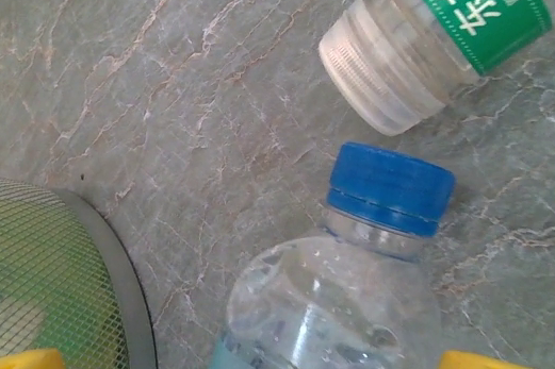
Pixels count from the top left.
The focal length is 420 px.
What's the actual width across the blue cap, in metres?
0.018 meters
Roughly how long would you say the blue cap is, in metres?
0.030 meters
Can you tell how far the green label is from the camera, in metres?
0.096 meters
